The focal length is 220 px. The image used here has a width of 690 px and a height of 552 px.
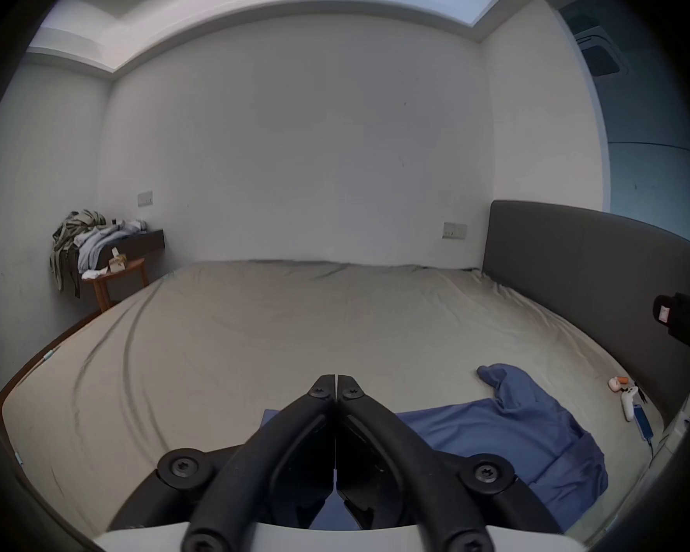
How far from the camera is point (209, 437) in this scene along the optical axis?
266 millimetres

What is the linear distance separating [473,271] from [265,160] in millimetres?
1482

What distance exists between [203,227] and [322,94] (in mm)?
1106

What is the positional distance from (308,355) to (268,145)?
46.45 inches

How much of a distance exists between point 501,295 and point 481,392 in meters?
0.763

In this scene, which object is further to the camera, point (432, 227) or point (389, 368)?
point (432, 227)

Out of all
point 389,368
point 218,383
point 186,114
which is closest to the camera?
point 218,383

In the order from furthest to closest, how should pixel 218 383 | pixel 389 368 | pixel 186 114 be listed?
pixel 186 114 > pixel 389 368 > pixel 218 383

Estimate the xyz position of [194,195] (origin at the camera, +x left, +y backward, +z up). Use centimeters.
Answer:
(96.9, -115.8, 52.5)

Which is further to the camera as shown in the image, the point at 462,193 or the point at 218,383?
the point at 462,193

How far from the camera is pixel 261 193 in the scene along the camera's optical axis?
3.899 feet

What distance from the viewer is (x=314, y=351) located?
53.8 cm

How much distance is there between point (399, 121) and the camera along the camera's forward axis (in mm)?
1086

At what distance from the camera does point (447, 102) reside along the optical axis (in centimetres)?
103.6

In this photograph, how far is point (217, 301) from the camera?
0.765 m

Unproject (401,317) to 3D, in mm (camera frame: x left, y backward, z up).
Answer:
(-192, -736, -140)

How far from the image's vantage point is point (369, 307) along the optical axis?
31.37 inches

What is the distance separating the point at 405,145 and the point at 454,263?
81.3 cm

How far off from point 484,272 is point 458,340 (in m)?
0.950

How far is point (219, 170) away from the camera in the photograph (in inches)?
44.26

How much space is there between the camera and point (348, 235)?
128.9cm

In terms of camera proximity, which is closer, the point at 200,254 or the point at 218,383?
the point at 218,383

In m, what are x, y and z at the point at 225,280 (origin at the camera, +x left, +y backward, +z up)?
(0.574, -0.972, -0.022)
